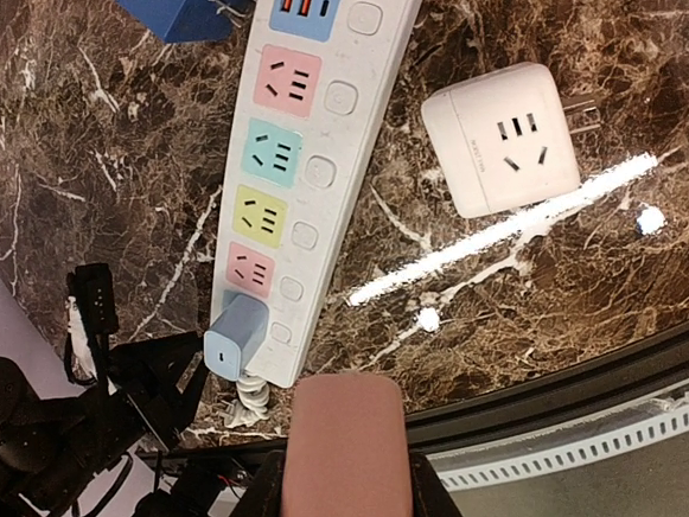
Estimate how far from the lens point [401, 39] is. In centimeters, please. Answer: 17.0 centimetres.
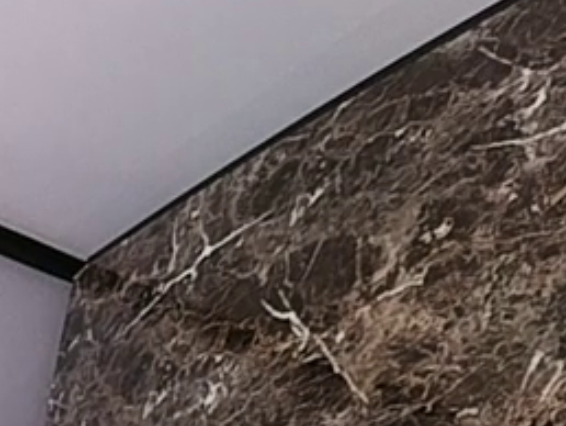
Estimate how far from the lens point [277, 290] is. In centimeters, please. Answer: 62.3 centimetres.
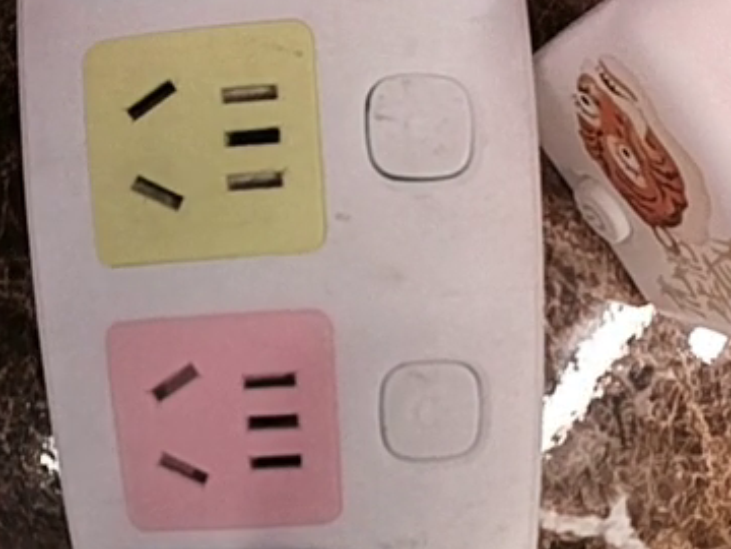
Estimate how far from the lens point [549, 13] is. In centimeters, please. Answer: 12.9 centimetres.
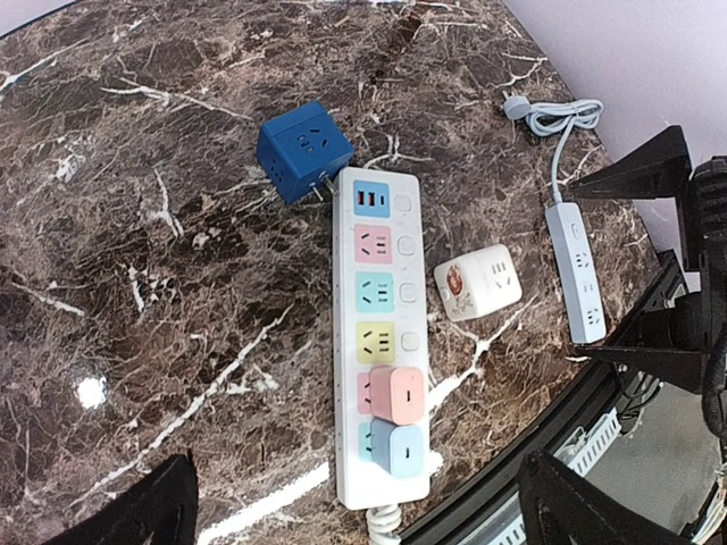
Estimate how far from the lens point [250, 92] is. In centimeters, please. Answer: 36.3 centimetres.
